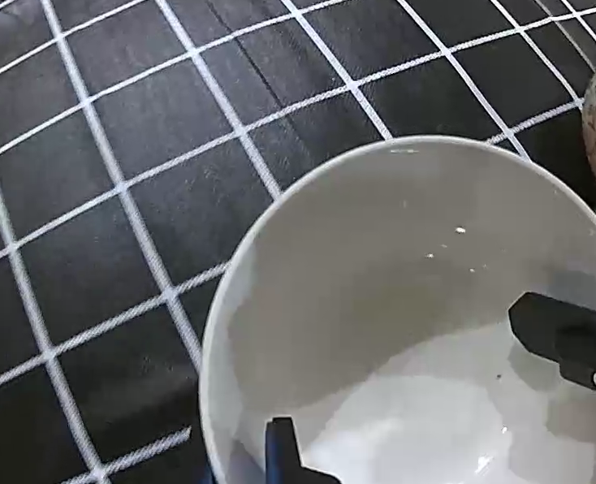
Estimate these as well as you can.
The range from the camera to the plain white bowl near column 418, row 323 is 6 inches.
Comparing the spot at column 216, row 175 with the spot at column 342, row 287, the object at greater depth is the spot at column 216, row 175.
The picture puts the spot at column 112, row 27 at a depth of 8 inches.
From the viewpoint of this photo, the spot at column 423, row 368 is 6 inches away.
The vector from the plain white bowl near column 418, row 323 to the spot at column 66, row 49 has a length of 8 inches.
